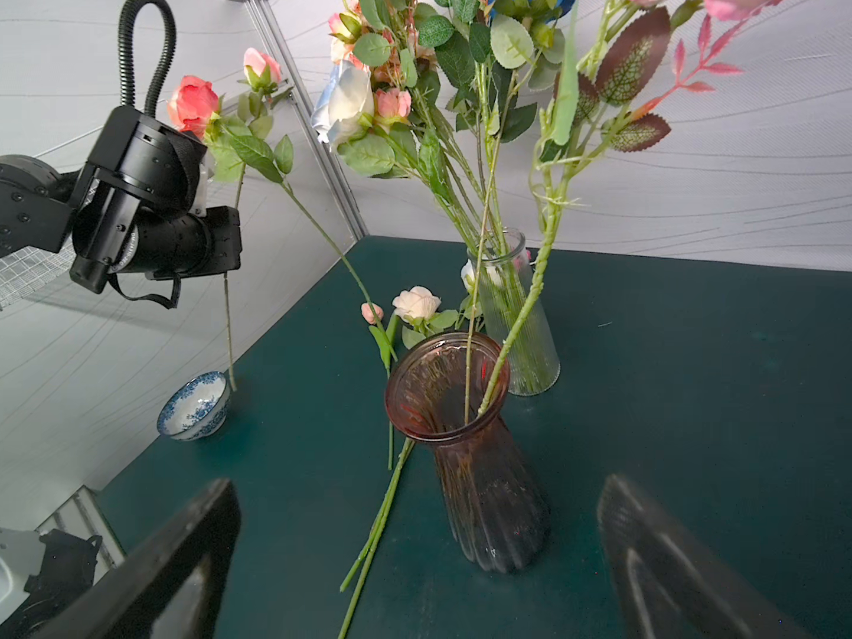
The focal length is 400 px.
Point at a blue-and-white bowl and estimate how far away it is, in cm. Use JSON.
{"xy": [201, 423], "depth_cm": 62.8}
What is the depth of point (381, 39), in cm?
38.4
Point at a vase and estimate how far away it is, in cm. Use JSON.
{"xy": [496, 502], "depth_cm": 33.9}
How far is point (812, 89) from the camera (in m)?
0.447
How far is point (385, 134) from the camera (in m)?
0.392
